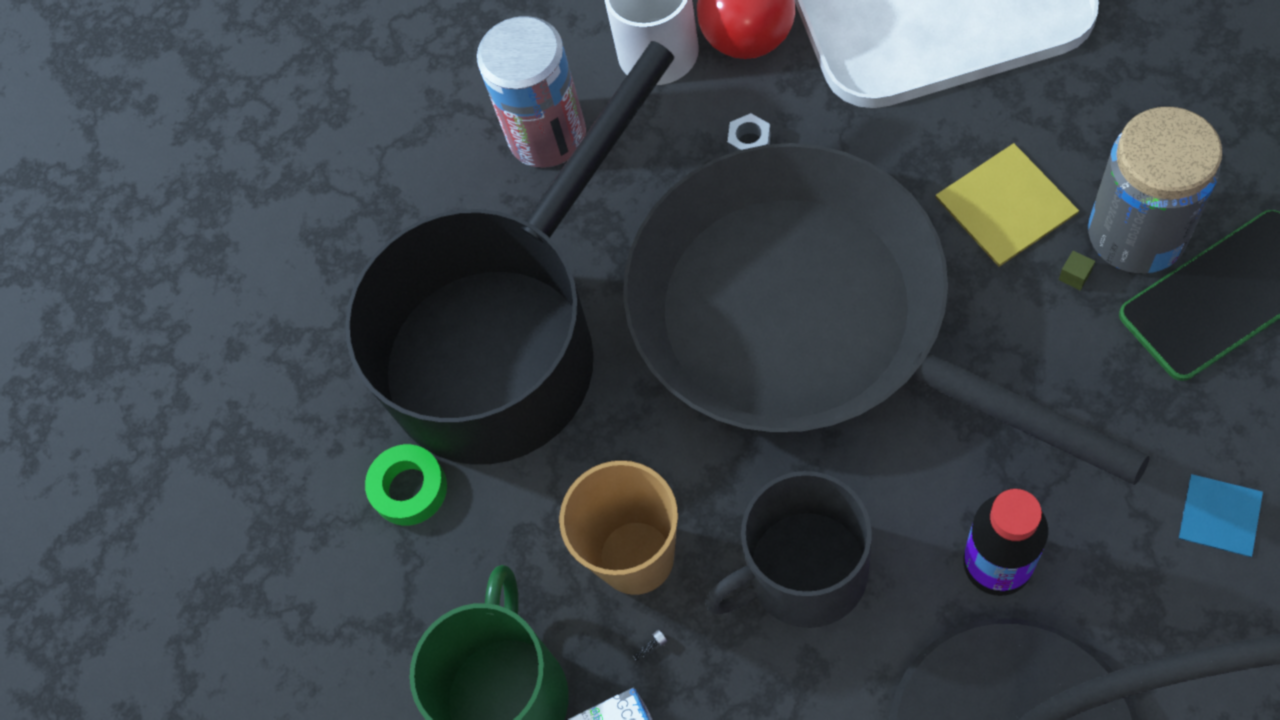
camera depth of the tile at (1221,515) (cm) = 101.0
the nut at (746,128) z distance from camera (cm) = 117.9
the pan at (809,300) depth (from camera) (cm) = 111.4
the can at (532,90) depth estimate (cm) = 109.3
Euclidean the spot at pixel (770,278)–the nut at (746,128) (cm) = 13.7
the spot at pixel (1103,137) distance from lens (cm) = 114.4
